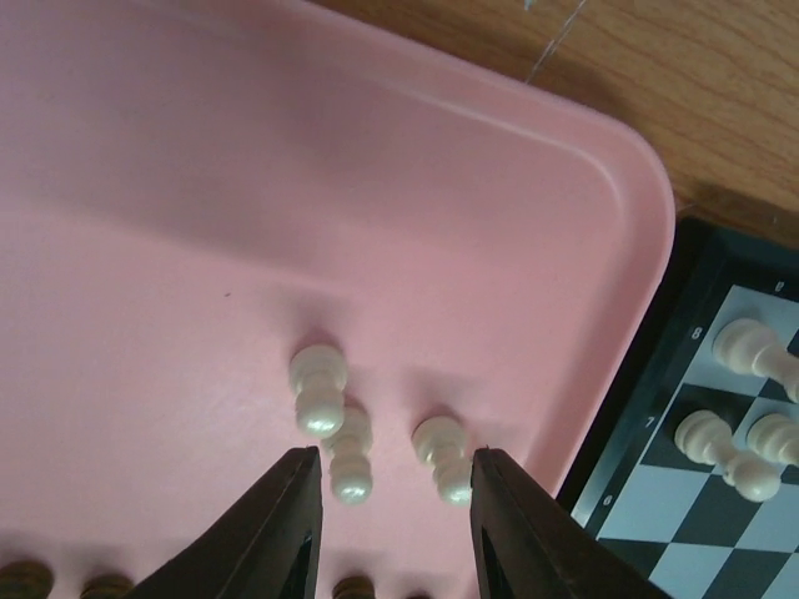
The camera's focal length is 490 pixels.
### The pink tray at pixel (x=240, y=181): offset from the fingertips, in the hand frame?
left by 0.038 meters, up by 0.048 meters and forward by 0.045 meters

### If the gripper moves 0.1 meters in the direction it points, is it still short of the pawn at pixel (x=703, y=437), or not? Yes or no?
no

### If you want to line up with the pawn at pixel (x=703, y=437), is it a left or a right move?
right

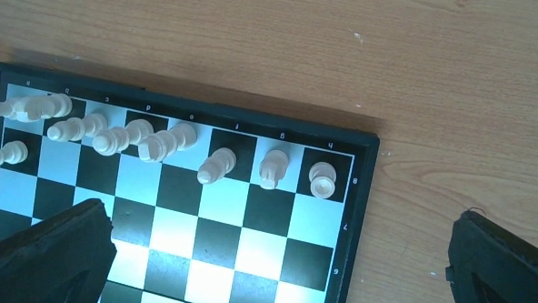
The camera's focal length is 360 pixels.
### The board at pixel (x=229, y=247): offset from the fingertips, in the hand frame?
left by 0.037 meters, down by 0.126 meters and forward by 0.104 meters

